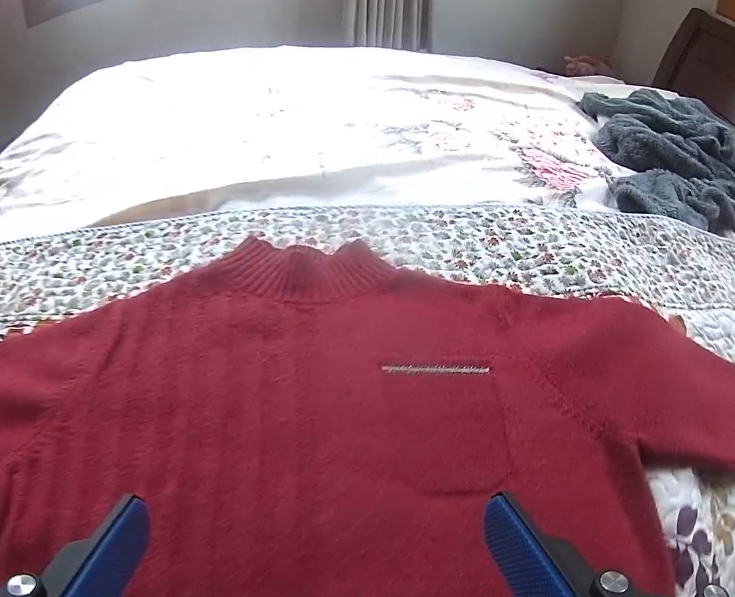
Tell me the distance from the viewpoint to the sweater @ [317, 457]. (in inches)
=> 9.5 in or so.
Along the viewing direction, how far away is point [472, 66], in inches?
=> Somewhere near 39.9 in.
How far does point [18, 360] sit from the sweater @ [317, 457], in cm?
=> Roughly 27.5 cm.
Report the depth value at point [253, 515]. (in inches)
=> Somewhere near 8.1 in.
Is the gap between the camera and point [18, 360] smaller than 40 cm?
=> Yes.
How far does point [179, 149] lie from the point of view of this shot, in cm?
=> 58.8 cm or so.
